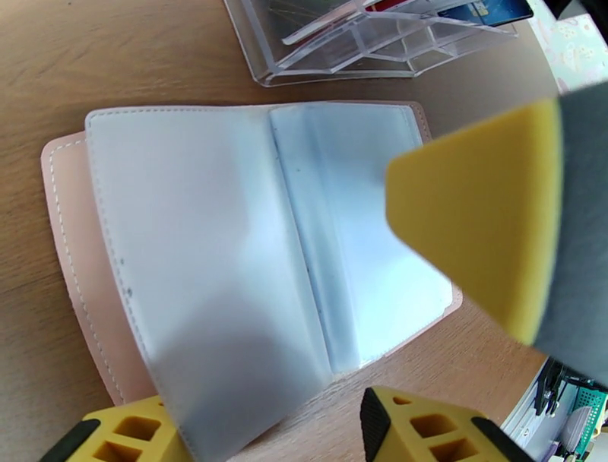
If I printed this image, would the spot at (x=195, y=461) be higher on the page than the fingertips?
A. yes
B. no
B.
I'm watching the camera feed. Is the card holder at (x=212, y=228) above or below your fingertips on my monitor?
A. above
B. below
A.
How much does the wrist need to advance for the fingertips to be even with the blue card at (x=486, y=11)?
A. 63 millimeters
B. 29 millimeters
A.
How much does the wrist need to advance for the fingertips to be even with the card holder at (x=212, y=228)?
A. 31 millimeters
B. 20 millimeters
B.
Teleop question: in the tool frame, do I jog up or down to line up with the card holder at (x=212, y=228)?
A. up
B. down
A.
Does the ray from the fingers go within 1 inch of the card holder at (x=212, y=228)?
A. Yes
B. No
B.
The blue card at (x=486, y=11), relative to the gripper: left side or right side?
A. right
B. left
A.
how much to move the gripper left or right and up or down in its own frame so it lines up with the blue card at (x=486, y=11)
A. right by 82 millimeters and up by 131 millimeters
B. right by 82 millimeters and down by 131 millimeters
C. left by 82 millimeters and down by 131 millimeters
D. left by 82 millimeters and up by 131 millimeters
A.
